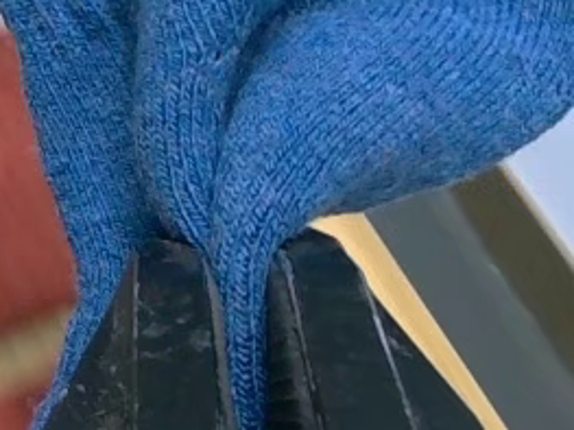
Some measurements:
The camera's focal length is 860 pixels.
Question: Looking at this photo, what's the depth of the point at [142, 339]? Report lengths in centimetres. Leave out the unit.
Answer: 7.3

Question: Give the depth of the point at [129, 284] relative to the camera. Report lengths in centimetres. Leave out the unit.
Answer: 8.1

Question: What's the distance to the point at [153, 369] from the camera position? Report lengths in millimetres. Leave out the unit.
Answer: 70

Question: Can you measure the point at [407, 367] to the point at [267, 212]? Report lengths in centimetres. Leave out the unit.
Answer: 2.4

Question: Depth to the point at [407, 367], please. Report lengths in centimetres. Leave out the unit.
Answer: 7.4

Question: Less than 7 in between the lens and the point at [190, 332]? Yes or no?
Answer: Yes

